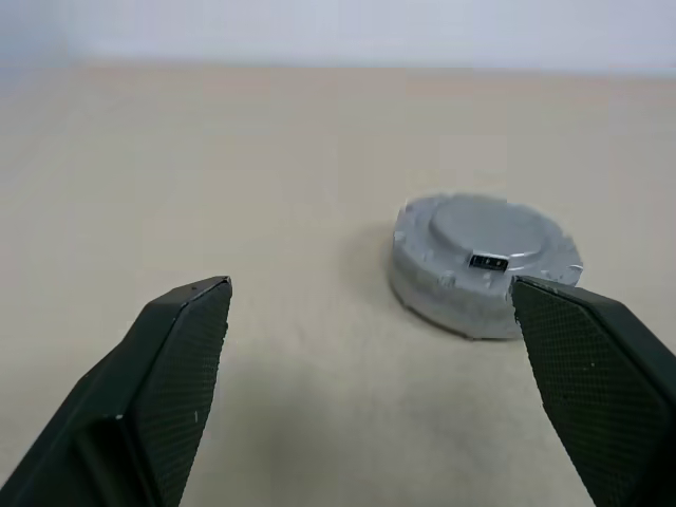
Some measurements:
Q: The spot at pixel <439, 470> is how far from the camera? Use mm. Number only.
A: 141
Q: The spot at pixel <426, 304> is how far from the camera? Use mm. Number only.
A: 192
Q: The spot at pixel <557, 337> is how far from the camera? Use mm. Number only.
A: 82
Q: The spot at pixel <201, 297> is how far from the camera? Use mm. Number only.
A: 83
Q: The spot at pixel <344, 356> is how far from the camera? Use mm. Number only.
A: 186
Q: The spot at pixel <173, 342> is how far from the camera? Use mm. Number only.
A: 67
